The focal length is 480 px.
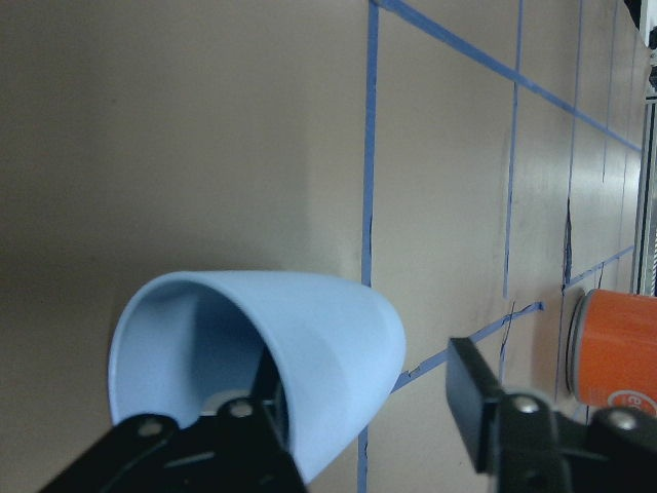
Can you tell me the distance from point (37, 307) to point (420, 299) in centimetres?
24.8

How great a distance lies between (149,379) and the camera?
175 millimetres

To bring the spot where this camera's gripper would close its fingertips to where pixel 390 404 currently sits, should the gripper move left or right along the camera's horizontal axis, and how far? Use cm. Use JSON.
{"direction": "right", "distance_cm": 2.5}

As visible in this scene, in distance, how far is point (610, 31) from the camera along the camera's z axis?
0.764 meters

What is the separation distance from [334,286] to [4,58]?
0.427ft

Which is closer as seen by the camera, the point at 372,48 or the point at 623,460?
the point at 623,460

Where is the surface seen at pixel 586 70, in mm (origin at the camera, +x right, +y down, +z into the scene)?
(347, -242, 665)

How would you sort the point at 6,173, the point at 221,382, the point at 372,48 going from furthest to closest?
the point at 372,48 → the point at 221,382 → the point at 6,173

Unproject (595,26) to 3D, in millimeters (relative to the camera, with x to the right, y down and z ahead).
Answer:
(372, -314, 686)

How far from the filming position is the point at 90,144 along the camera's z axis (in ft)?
0.516

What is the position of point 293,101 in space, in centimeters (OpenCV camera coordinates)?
(-2.1, -6.8, 22.8)

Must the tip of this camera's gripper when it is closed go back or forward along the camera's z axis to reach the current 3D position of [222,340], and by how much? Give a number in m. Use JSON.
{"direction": "forward", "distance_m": 0.039}

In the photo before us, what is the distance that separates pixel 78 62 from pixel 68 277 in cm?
6.9

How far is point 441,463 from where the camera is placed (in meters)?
0.396

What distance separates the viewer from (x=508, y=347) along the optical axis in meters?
0.504

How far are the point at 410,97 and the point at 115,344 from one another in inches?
9.03

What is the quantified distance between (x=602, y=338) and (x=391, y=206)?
53.5 cm

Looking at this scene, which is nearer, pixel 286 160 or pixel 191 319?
pixel 191 319

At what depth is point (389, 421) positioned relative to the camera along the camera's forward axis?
1.059ft

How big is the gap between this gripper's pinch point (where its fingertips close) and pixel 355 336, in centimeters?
1.5

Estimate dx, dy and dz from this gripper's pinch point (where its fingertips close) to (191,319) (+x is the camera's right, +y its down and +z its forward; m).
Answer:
(-0.067, -0.010, 0.025)

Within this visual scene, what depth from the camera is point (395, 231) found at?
309 millimetres

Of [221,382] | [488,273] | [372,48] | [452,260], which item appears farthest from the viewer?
[488,273]

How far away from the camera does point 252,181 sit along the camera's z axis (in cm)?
21.2

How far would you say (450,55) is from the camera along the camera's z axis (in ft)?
1.138

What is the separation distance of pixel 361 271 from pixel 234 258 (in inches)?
3.79

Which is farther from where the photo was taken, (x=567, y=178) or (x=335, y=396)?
(x=567, y=178)
